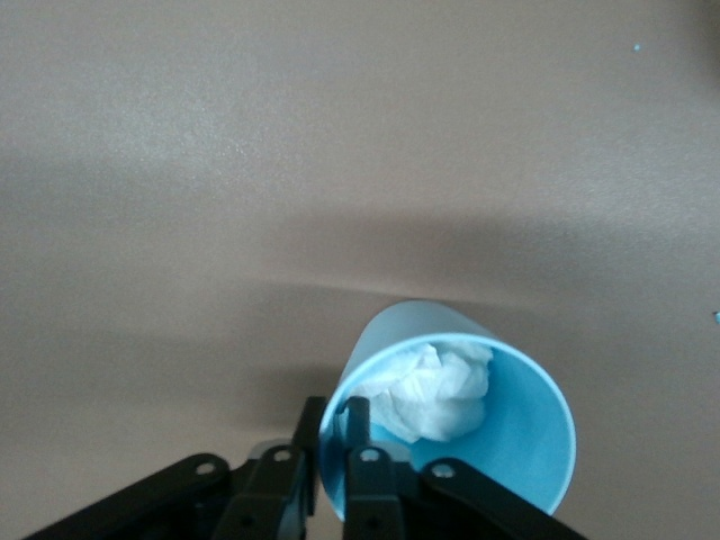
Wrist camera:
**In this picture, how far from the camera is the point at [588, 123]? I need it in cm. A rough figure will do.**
19 cm

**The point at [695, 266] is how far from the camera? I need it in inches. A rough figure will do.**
8 in

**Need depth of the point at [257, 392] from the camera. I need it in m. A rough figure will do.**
0.21 m

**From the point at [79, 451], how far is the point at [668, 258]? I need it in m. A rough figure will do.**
0.30 m

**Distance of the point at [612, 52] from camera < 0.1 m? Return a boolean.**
false

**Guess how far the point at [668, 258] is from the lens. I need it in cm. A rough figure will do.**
20 cm

